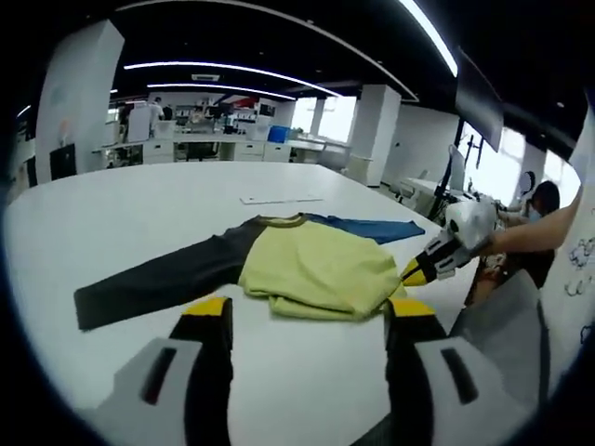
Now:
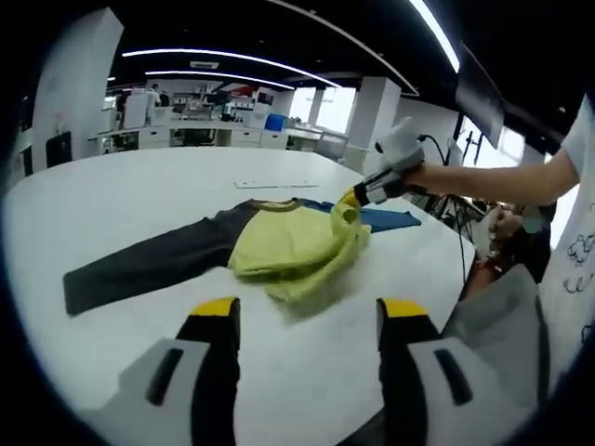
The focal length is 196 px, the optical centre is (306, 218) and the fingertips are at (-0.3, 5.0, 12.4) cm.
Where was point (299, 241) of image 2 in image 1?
[307, 256]
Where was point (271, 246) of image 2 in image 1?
[280, 262]
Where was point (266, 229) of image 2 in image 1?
[274, 245]
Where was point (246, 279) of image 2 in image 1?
[256, 295]
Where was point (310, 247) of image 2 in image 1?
[317, 262]
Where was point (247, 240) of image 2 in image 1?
[256, 256]
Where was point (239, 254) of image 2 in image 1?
[249, 271]
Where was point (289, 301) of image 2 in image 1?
[298, 315]
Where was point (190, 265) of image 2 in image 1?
[201, 282]
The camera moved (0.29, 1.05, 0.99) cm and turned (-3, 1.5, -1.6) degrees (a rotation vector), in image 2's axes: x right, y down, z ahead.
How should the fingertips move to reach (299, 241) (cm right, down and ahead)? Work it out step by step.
Same point in image 1: (307, 256)
Lens distortion: small
Corrected for the turn = (307, 256) rotated by (3, -1.5, 1.6) degrees = (301, 245)
Disparity in y = 245 - 241 = 4 px, too small to triangulate
Depth by eye: about 36.7 cm
Right of the camera: about -1.2 cm
Down from the camera: about 4.2 cm
From the fingertips = (right, down, depth) - fingertips = (-1.2, 4.2, 36.7) - (-0.3, 5.0, 12.4) = (-0.9, -0.8, 24.3) cm
Between the fingers? no
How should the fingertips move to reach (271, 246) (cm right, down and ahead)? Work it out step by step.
Same point in image 1: (280, 262)
Lens distortion: small
Corrected for the turn = (280, 262) rotated by (3, -1.5, 1.6) degrees = (274, 251)
Disparity in y = 251 - 246 = 5 px, too small to triangulate
Depth by eye: about 33.4 cm
Right of the camera = (x - centre x) * depth / focal length = (271 - 306) * 33.4 / 196 = -6.0 cm
Down from the camera = (y - centre y) * depth / focal length = (246 - 218) * 33.4 / 196 = 4.8 cm
From the fingertips = (right, down, depth) - fingertips = (-6.0, 4.8, 33.4) - (-0.3, 5.0, 12.4) = (-5.7, -0.2, 21.0) cm
Between the fingers? no
